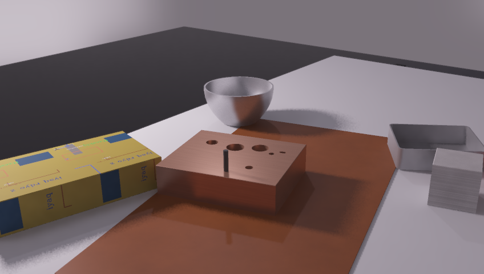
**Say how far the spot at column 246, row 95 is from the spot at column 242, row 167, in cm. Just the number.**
36.4

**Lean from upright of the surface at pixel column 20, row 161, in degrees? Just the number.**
90

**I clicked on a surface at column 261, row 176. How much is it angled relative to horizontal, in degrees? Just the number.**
0

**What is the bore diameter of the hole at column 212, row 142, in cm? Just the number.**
1.8

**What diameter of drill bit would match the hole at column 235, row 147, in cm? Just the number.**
2.7

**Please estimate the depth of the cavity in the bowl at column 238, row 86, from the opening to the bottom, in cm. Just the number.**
6.3

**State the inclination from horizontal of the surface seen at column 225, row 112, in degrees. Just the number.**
67

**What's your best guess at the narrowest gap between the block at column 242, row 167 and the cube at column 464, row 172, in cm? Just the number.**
18.1

